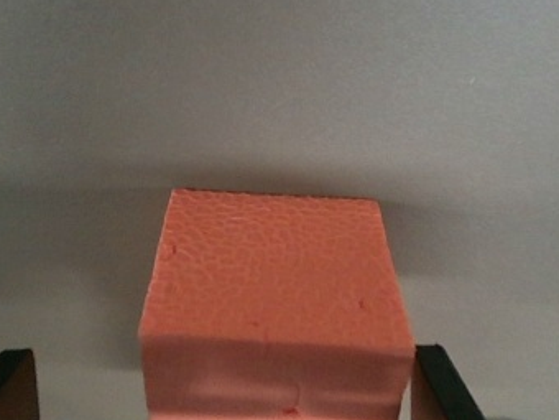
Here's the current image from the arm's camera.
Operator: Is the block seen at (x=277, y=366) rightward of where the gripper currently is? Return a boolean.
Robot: True
